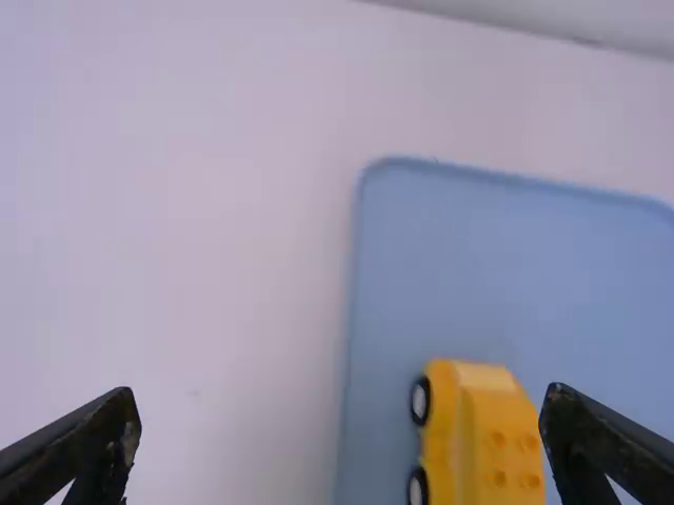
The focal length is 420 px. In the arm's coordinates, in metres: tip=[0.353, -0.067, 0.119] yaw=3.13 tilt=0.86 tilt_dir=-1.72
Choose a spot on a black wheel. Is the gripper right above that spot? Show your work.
Black wheel: at (419, 395)
Where the gripper would land: (302, 421)
Offset right in the image ≈ 0.067 m
Offset up in the image ≈ 0.013 m
Image right, in the arm's axes = (cos(yaw), sin(yaw)) = (cos(3.13), sin(3.13)) = (-1.000, 0.012)
Image up, in the arm's axes = (-sin(yaw), cos(yaw)) = (-0.012, -1.000)
Move = offset right × image right + offset up × image up = 0.067 × (-1.000, 0.012) + 0.013 × (-0.012, -1.000) = (-0.067, -0.012) m
Target = tip + move = (0.353, -0.067) + (-0.067, -0.012) = (0.286, -0.079) m
Distance to move = √((-0.067)² + (-0.012)²) = 0.068 m
Lined up (within 0.02 m)? 0.068 ≥ 0.02, so no
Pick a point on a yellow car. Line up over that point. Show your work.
Yellow car: at (474, 415)
Where the gripper would land: (302, 421)
Offset right in the image ≈ 0.077 m
Offset up in the image ≈ 0.001 m
Image right, in the arm's axes = (cos(yaw), sin(yaw)) = (cos(3.13), sin(3.13)) = (-1.000, 0.012)
Image up, in the arm's axes = (-sin(yaw), cos(yaw)) = (-0.012, -1.000)
Move = offset right × image right + offset up × image up = 0.077 × (-1.000, 0.012) + 0.001 × (-0.012, -1.000) = (-0.077, 0.000) m
Target = tip + move = (0.353, -0.067) + (-0.077, 0.000) = (0.276, -0.067) m
Distance to move = √((-0.077)² + 0.000²) = 0.077 m
Lined up before moving (within 0.02 m)? 0.077 ≥ 0.02, so no
